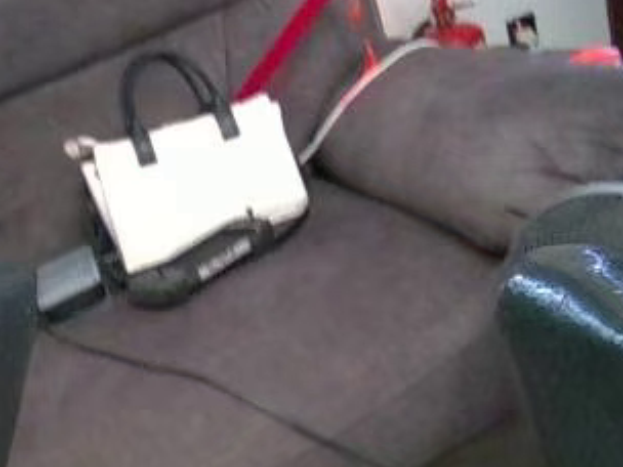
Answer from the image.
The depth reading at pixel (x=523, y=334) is one hundred two millimetres.
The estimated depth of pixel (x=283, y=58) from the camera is one thousand two hundred fifty-eight millimetres.
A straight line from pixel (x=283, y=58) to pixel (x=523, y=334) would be one thousand one hundred ninety millimetres long.
